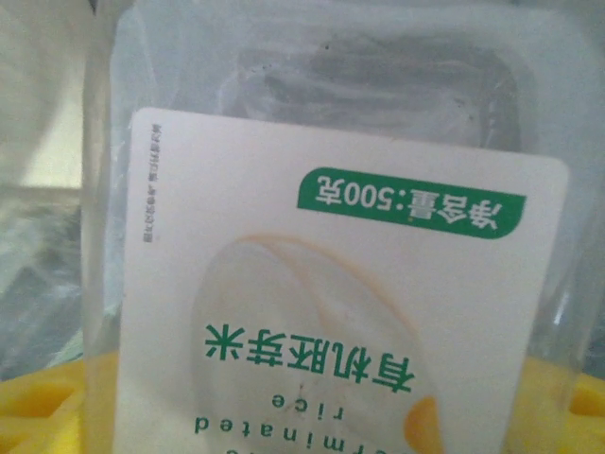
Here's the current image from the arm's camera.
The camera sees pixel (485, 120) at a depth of 0.179 m.
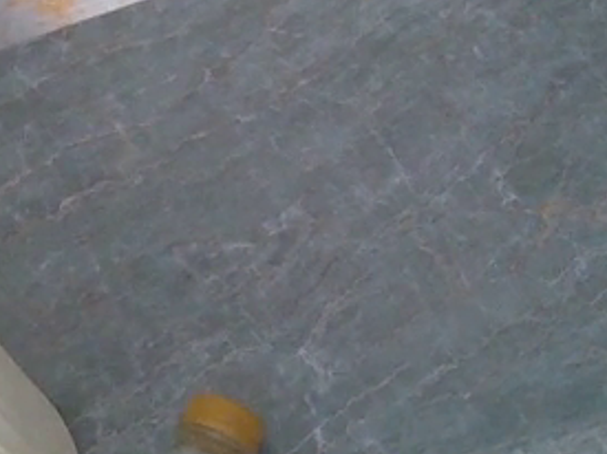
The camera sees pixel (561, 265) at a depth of 0.462 m.
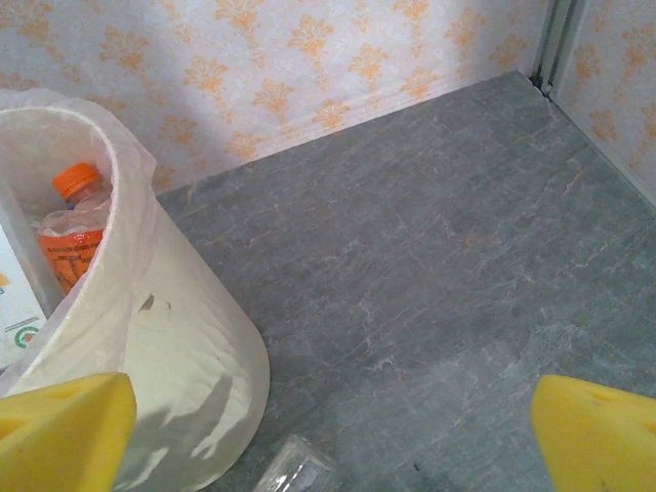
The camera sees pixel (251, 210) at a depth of 0.588 m.
